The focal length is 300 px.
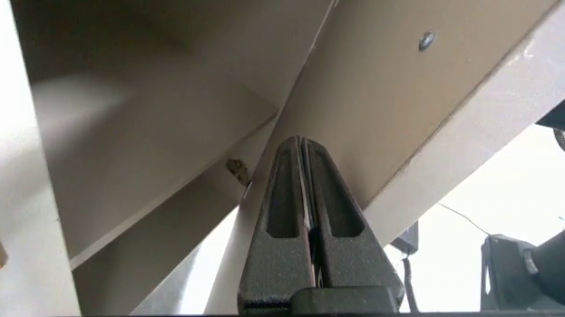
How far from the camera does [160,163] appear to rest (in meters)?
0.34

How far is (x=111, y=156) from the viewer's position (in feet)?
1.04

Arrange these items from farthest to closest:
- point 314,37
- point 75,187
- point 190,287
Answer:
point 190,287 > point 314,37 > point 75,187

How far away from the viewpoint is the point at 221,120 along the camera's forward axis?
1.430 ft

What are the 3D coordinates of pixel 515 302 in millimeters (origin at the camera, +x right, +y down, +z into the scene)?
(275, 170, 346)

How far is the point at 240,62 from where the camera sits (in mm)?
507

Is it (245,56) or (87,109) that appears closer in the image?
(87,109)

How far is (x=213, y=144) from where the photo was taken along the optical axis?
15.43 inches

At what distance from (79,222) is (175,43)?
1.289 ft

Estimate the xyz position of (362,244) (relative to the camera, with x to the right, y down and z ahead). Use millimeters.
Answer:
(21, 22, 77)

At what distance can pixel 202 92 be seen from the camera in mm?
468

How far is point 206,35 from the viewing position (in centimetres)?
51.1

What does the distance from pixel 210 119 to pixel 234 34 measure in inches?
6.26

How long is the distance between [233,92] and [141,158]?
0.706ft

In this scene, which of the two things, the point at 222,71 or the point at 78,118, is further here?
the point at 222,71

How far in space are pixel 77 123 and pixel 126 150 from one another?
6.4 cm

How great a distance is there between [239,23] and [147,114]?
8.27 inches

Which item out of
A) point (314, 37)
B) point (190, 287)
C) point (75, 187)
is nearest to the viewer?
point (75, 187)

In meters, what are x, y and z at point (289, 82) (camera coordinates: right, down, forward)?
(0.012, -0.122, 0.480)

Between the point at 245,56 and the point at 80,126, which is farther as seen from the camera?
the point at 245,56

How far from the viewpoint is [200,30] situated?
510 millimetres

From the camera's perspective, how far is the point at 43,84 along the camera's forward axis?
1.159 feet

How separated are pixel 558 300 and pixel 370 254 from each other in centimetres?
42.0
